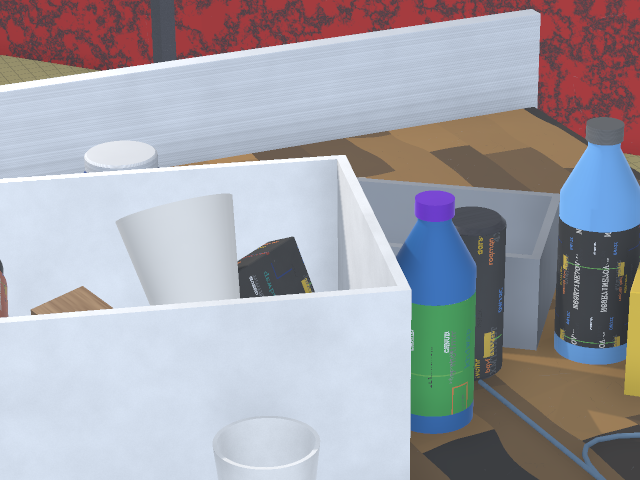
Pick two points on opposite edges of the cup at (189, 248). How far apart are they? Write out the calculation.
True size: about 7.8 cm
Opposite edges: (129, 254), (235, 245)
Size in the image = sqrt((235 - 129)^2 + (254 - 245)^2) = 106 px
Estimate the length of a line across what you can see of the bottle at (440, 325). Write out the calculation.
True size: about 18.8 cm
Opposite edges: (430, 191), (449, 431)
Size in the image = sqrt((449 - 430)^2 + (431 - 191)^2) = 241 px
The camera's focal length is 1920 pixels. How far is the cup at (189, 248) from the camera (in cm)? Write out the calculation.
Distance = focal length * true size / size in the image = 1920 * 7.8 / 106 = 141.3 cm
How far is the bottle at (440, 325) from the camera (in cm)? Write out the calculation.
Distance = focal length * true size / size in the image = 1920 * 18.8 / 241 = 149.8 cm
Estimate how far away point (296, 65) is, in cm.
202.4
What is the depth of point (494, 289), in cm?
152.2
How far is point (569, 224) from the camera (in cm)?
154.2
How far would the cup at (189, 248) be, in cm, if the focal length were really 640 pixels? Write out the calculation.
Distance = focal length * true size / size in the image = 640 * 7.8 / 106 = 47.1 cm
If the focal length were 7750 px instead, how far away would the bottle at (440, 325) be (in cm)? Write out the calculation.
Distance = focal length * true size / size in the image = 7750 * 18.8 / 241 = 604.6 cm
